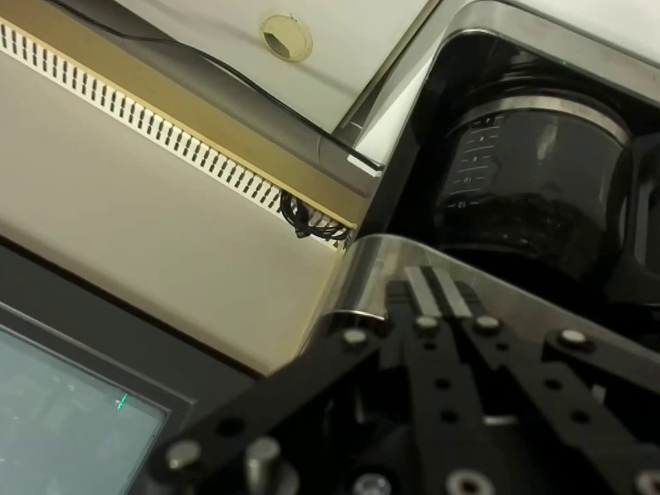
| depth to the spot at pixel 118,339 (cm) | 53.8 |
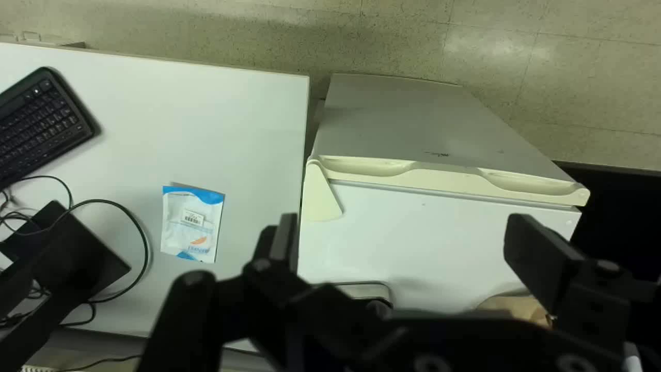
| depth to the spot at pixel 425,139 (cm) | 76.1 |
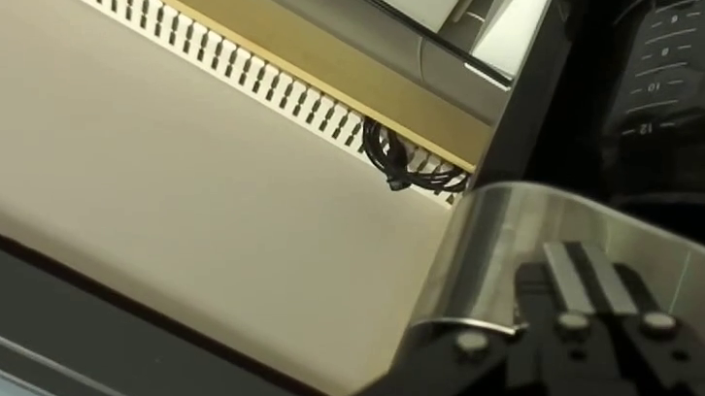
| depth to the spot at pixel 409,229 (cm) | 60.9 |
